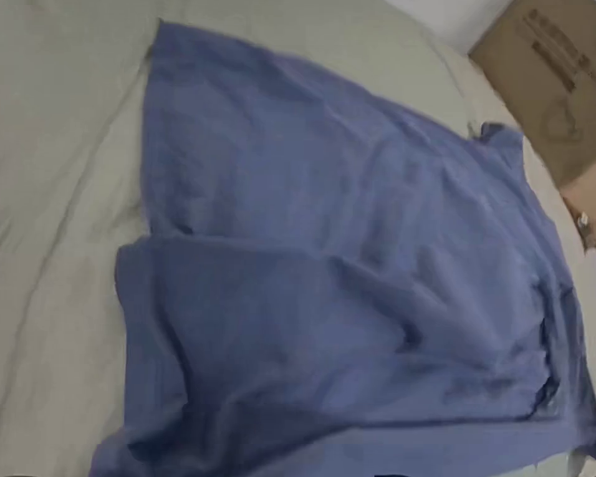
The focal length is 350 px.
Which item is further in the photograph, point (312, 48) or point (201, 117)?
point (312, 48)

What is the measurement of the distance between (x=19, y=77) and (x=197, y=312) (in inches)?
9.67

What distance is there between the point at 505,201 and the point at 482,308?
0.21 meters

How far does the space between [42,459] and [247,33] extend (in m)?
0.44

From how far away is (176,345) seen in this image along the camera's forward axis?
0.17 meters

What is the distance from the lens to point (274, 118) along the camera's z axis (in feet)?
0.95

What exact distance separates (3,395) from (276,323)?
0.15 meters

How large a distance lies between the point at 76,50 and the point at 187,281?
0.25 m

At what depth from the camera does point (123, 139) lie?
0.22 m

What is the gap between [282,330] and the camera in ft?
0.64

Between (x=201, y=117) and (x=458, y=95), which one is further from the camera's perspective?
(x=458, y=95)

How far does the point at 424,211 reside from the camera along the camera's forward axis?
32.6 cm

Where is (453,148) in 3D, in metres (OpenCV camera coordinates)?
(0.203, -0.122, 0.438)

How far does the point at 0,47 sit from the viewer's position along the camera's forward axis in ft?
0.74

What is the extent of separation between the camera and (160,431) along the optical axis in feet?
0.46

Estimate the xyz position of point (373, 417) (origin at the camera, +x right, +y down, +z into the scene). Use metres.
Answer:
(0.052, 0.108, 0.202)

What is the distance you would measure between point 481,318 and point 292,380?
0.646ft

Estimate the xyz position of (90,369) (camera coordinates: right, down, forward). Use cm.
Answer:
(-9.7, 6.0, 13.9)

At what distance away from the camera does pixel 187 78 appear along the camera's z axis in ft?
0.91

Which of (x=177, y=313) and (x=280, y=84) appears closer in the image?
(x=177, y=313)

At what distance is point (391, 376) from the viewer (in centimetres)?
22.2

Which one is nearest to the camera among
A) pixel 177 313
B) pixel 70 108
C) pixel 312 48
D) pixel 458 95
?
pixel 177 313

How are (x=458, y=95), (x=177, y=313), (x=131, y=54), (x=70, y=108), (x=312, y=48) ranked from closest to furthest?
(x=177, y=313)
(x=70, y=108)
(x=131, y=54)
(x=312, y=48)
(x=458, y=95)
